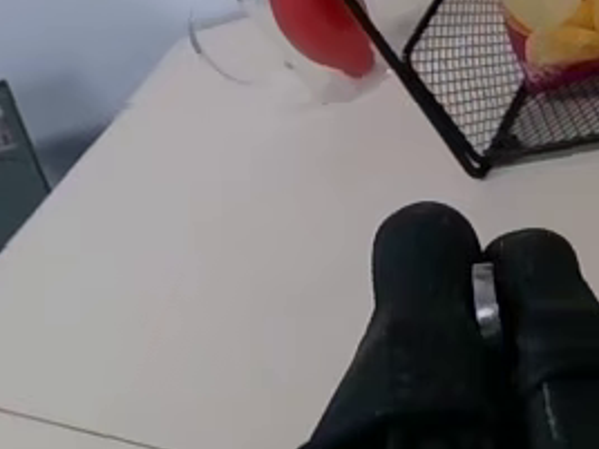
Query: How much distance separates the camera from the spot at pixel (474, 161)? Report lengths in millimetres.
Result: 371
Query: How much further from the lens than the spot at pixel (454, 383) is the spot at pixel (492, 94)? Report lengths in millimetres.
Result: 352
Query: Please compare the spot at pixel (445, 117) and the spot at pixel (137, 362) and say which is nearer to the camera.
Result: spot at pixel (445, 117)
